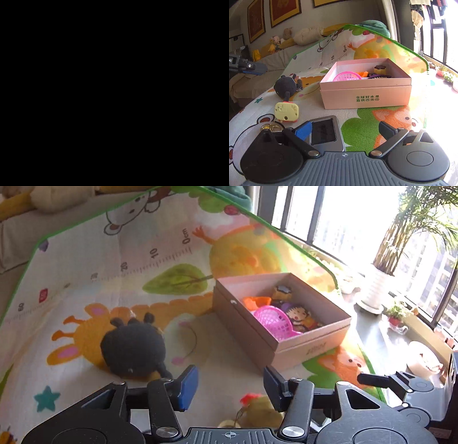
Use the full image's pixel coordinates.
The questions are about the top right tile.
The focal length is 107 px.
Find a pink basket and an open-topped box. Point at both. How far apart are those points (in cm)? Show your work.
Pink basket: pixel (347, 76), depth ~ 28.9 cm
Open-topped box: pixel (365, 97), depth ~ 22.1 cm
Offset across the image ~ 6.7 cm
Depth offset = 28.9 - 22.1 = 6.8 cm
Distance = sqrt(offset across the image**2 + depth offset**2) = sqrt(6.7**2 + 6.8**2) = 9.5 cm
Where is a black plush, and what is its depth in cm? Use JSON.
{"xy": [285, 87], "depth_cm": 30.3}
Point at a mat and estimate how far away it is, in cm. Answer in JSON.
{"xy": [358, 128], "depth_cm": 19.0}
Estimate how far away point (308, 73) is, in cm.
56.3
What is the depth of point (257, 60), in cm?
147.1
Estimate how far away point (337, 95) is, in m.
0.225
